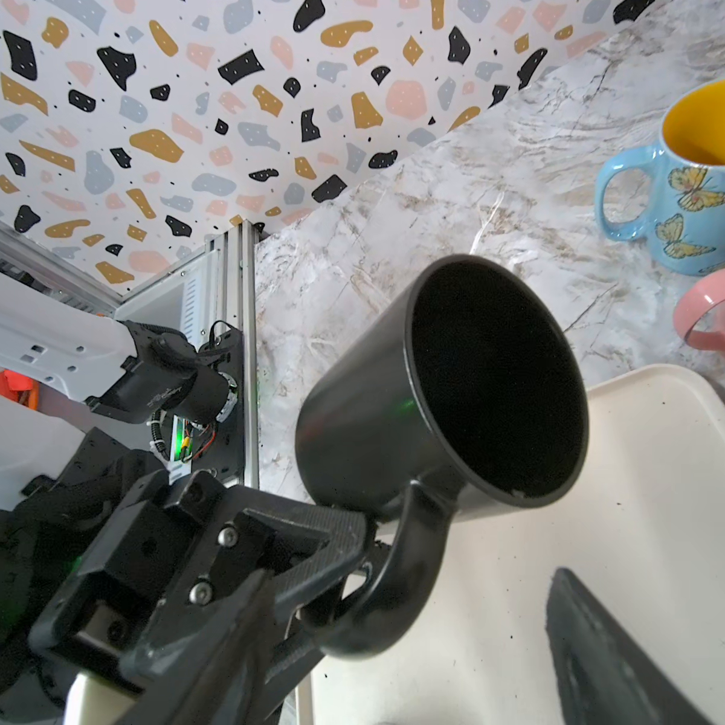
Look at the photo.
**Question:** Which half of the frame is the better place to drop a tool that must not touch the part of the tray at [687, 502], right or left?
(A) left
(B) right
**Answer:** (A) left

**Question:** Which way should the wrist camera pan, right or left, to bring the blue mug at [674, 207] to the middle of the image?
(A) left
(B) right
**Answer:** (B) right

